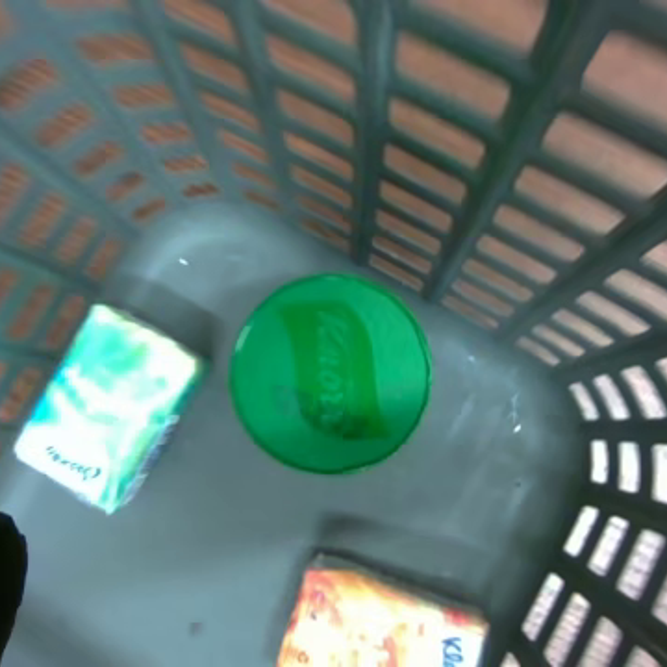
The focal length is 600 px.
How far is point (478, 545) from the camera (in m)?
0.265
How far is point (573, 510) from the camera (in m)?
0.249
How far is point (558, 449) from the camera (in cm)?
26.3
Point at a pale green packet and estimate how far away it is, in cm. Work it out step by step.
Location: (108, 408)
Edges: (63, 486), (154, 329)
Apparent size = √((154 - 63)² + (486 - 329)²) = 181 px
Physical size ≈ 7.6 cm
Depth = focal length · physical size / apparent size = 600 · 7.6 / 181 = 25.2 cm
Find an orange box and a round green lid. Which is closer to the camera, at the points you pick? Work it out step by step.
Orange box: pixel (380, 636), depth ≈ 23.5 cm
Round green lid: pixel (328, 377), depth ≈ 18.0 cm
Depths: 18.0 < 23.5
Closer to the camera: round green lid
